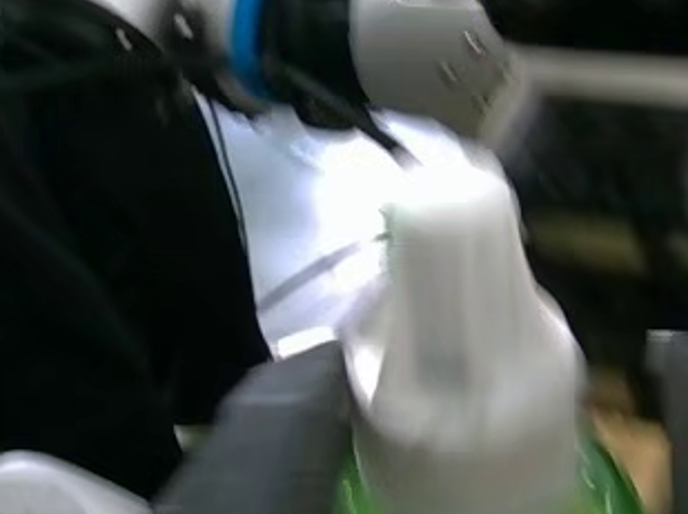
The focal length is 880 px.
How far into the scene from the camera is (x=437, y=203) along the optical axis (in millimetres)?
86

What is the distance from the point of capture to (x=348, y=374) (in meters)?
0.089

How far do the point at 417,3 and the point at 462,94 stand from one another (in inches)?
1.16

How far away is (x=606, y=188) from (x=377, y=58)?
132 millimetres

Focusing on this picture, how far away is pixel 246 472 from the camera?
0.234 ft

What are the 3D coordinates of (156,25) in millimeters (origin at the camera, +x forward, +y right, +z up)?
(287, -59, 74)

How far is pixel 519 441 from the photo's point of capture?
0.301ft

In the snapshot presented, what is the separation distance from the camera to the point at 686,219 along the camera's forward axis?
14.5cm

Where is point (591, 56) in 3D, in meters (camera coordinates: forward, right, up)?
(0.143, 0.041, 0.033)

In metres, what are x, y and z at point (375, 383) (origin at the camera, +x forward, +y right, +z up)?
(0.089, 0.003, -0.013)

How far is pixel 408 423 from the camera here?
0.087 m

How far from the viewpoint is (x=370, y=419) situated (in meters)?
0.087

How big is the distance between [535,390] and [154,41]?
0.229m

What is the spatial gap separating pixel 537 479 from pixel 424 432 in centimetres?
1.9

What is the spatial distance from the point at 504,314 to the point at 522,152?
2.90 inches

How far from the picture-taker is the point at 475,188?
0.283 ft

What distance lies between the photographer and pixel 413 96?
0.268m
